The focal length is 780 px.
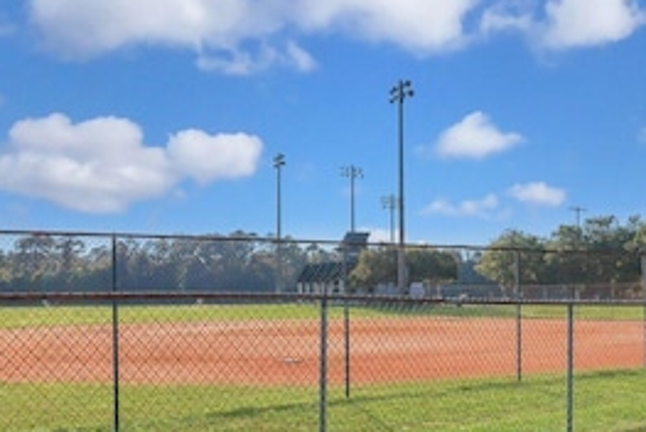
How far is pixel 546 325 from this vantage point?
26.4 m

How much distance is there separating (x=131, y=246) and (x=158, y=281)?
2066 mm

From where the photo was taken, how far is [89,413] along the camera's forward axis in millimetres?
9953

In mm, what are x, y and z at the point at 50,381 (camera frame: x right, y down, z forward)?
(-4657, 2915, 13737)

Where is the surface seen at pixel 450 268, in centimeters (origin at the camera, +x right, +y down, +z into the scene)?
(687, 290, 4107)

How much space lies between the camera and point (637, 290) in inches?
1393

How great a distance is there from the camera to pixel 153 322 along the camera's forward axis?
2305 cm

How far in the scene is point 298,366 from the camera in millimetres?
15642

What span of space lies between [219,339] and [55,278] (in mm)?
7769

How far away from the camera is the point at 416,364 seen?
51.5 feet

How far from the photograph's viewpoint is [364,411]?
32.0 feet

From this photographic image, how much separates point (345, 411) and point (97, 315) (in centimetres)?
1777

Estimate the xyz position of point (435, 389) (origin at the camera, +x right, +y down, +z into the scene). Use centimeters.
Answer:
(176, 270, 1174)

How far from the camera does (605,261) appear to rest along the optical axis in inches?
1689

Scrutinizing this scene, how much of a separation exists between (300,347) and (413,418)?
11630 millimetres

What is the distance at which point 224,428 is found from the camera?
868 cm

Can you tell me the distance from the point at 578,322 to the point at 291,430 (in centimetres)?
2104
